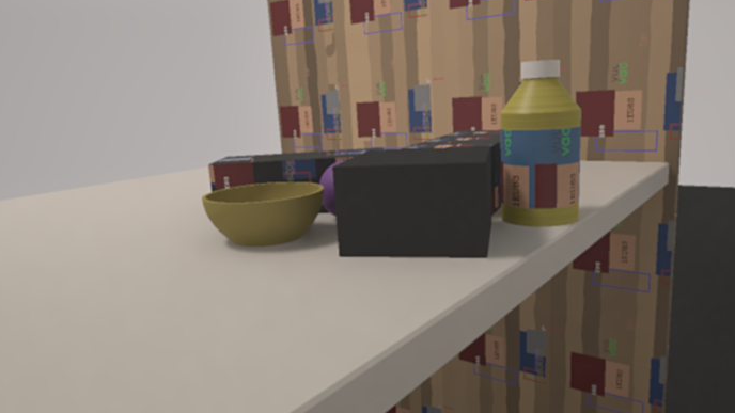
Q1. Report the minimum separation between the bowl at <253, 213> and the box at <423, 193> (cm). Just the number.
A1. 2.9

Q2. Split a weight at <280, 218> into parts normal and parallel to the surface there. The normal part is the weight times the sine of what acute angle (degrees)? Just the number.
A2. 20

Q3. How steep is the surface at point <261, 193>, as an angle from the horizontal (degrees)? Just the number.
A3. 78

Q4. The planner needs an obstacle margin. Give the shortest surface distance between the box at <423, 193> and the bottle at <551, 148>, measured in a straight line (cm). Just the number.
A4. 1.1

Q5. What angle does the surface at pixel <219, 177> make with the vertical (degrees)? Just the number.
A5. 0

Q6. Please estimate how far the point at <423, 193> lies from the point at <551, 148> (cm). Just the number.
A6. 12.9

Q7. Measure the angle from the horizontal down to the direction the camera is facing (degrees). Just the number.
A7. 11

